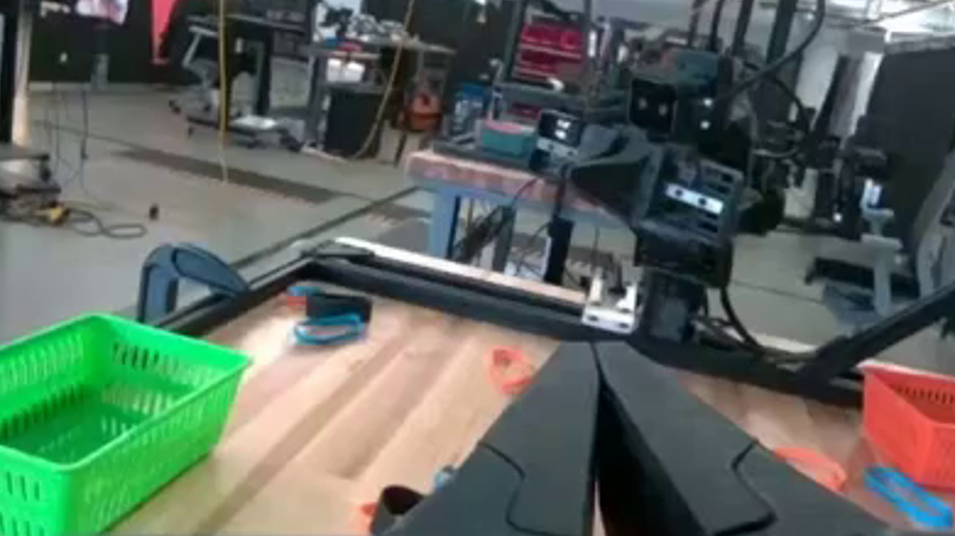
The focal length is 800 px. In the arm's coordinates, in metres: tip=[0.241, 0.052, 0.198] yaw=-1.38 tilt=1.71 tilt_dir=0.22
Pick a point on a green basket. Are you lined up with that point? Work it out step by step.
Green basket: at (40, 434)
Where the gripper would land if lowered vertically: below the image
Gap right in the image ≈ -0.253 m
Gap up in the image ≈ 0.303 m
Image right, in the arm's axes = (cos(yaw), sin(yaw)) = (cos(-1.38), sin(-1.38)) = (0.190, -0.982)
Image up, in the arm's axes = (-sin(yaw), cos(yaw)) = (0.982, 0.190)
Move = gap right * image right + gap up * image up = -0.253 * (0.190, -0.982) + 0.303 * (0.982, 0.190) = (0.249, 0.306) m
Goal = tip + move = (0.241, 0.052) + (0.249, 0.306) = (0.490, 0.358) m
Length of the move = sqrt(0.249^2 + 0.306^2) = 0.395 m
Lined up (within 0.02 m)? 0.395 >= 0.02, so no
